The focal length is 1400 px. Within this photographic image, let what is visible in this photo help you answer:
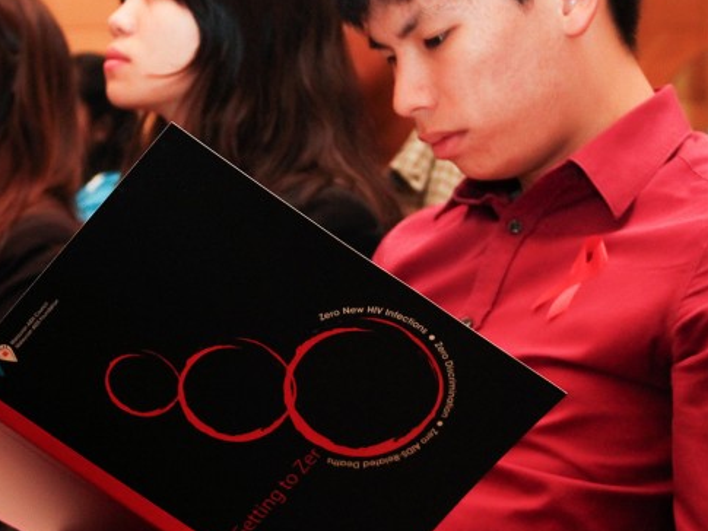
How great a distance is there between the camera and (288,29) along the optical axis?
212 cm

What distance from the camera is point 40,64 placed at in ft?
7.43

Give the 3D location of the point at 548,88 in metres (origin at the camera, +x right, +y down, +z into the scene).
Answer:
(0.18, -0.16, 1.30)

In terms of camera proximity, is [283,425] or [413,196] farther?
[413,196]

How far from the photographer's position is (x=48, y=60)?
2.28 m

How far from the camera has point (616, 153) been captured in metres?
1.28

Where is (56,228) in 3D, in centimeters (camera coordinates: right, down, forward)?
(-45, -6, 210)

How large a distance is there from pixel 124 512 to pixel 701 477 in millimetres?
443

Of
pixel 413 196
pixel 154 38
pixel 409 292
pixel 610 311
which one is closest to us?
pixel 409 292

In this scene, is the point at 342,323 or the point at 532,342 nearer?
the point at 342,323

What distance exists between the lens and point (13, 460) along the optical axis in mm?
1087

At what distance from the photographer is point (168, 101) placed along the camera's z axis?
2.08 metres

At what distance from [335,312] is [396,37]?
44 cm

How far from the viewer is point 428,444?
1006 millimetres

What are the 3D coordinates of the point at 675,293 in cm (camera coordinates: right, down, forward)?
(26, 2, 117)

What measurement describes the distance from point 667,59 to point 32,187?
314 centimetres

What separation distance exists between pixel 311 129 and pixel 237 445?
1135mm

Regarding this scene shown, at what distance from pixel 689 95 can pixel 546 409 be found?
399 centimetres

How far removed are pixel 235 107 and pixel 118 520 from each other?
1.05m

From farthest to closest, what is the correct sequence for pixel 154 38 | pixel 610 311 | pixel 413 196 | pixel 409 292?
pixel 413 196 → pixel 154 38 → pixel 610 311 → pixel 409 292

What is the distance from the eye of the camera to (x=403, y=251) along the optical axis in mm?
1494

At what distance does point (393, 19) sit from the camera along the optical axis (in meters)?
1.33

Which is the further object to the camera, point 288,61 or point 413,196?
point 413,196
